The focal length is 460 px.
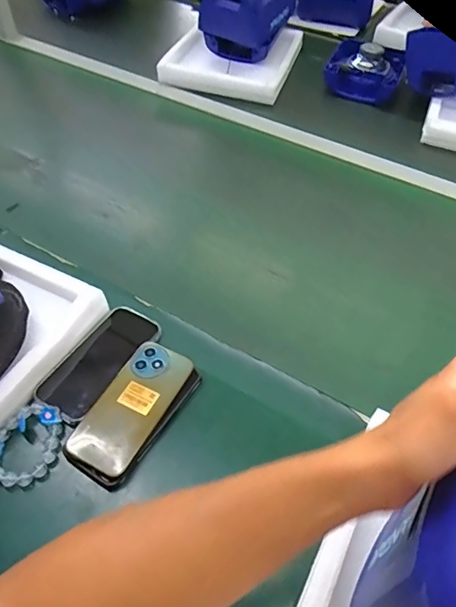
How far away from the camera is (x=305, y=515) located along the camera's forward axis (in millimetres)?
280

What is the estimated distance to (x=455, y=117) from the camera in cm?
100.0

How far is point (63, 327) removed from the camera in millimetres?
569

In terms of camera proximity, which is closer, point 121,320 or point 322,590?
point 322,590

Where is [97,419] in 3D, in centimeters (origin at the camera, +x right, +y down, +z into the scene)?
(-14.6, 12.9, 52.9)

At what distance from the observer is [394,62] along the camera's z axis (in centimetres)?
113.5

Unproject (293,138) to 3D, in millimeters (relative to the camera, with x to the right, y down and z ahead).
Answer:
(146, -369, 1009)

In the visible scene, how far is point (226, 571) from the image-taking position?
0.282m

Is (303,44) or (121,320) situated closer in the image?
(121,320)

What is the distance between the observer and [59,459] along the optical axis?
20.36 inches

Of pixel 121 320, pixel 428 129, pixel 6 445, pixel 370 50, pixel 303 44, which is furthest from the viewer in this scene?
pixel 303 44

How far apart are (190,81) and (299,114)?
0.910 ft

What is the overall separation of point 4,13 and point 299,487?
4.381ft

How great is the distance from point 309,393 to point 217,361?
12.4 cm

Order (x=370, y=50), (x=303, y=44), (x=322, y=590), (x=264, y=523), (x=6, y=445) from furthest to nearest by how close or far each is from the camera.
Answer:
(x=303, y=44)
(x=370, y=50)
(x=6, y=445)
(x=322, y=590)
(x=264, y=523)

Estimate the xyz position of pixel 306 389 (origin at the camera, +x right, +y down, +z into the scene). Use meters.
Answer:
(0.098, 0.107, 0.574)

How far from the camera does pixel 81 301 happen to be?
0.593 m

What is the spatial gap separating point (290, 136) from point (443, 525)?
895 mm

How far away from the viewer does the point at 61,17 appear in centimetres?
139.3

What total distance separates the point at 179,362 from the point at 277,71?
844 millimetres

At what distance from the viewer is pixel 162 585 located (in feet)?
0.909

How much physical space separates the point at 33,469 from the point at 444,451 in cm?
41.6

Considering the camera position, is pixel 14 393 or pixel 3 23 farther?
pixel 3 23
